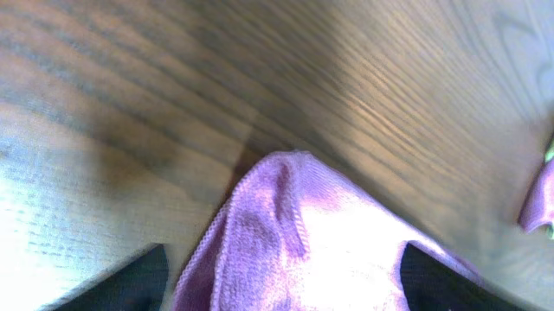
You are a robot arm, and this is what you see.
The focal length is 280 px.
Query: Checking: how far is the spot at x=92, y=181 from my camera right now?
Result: 11.6 cm
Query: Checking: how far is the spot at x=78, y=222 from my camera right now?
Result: 11.5 cm
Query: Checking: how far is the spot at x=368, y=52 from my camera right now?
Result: 18.8 cm
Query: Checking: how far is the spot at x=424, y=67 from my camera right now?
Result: 22.4 cm
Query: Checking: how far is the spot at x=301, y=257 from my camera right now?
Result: 17.7 cm
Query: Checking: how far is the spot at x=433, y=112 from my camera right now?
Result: 23.9 cm
